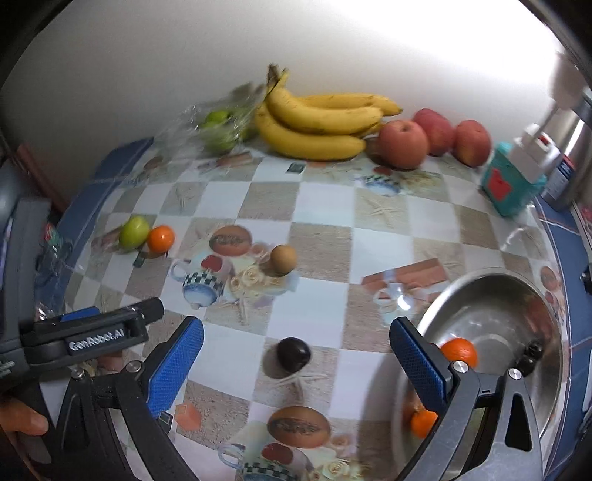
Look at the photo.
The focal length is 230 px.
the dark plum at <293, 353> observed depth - 0.163 m.
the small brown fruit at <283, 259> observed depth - 0.206 m.
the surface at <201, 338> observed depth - 0.107 m.
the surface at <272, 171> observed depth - 0.293 m.
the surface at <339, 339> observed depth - 0.184 m.
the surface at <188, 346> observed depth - 0.091 m.
